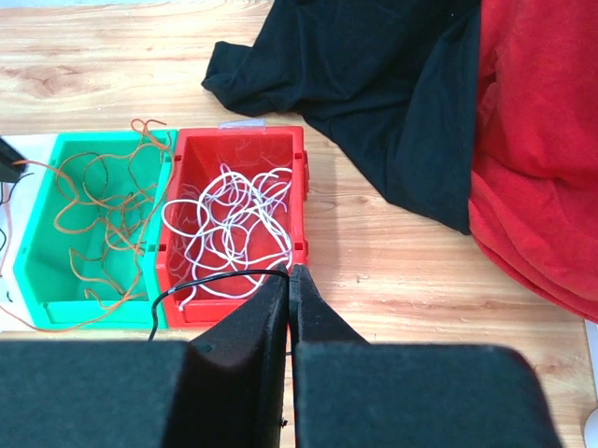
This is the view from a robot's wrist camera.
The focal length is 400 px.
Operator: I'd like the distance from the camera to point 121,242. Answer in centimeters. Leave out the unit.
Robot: 42.2
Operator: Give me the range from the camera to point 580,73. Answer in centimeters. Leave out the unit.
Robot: 29.0
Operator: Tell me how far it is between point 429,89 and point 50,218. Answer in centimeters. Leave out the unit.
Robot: 36.8
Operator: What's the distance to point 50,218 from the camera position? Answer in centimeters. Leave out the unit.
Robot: 36.7
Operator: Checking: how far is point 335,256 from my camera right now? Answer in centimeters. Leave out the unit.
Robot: 40.3
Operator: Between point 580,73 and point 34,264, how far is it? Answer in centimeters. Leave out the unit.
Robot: 46.3
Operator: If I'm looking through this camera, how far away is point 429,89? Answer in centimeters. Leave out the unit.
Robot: 37.2
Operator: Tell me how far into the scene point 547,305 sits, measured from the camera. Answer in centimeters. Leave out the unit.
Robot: 36.5
